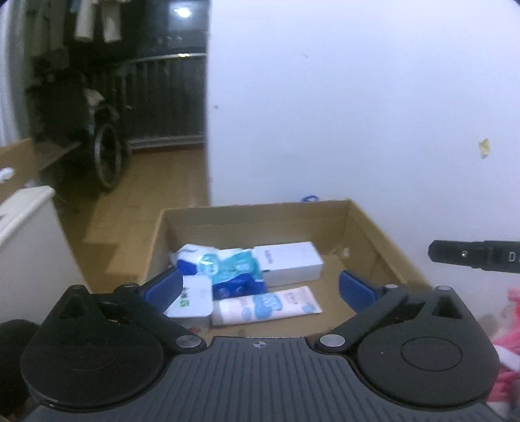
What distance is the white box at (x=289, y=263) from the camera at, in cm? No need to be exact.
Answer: 39 centimeters.
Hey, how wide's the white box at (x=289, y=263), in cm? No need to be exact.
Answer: 7 centimeters.
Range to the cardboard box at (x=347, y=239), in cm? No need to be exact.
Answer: 44 centimeters.
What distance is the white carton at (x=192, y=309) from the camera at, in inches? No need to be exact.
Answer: 10 inches.
